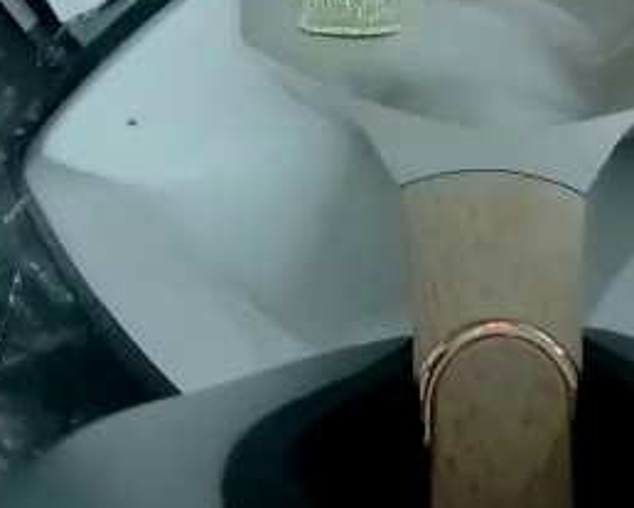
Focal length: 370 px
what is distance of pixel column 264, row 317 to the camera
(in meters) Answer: 0.174 m
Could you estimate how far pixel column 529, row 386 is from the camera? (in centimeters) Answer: 7.7 cm
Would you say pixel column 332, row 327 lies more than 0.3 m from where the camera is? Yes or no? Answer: no
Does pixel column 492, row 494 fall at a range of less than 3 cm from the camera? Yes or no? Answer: no
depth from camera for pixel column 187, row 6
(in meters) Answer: 0.214 m
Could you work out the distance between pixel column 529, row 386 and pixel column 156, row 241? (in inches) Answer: 7.5 in
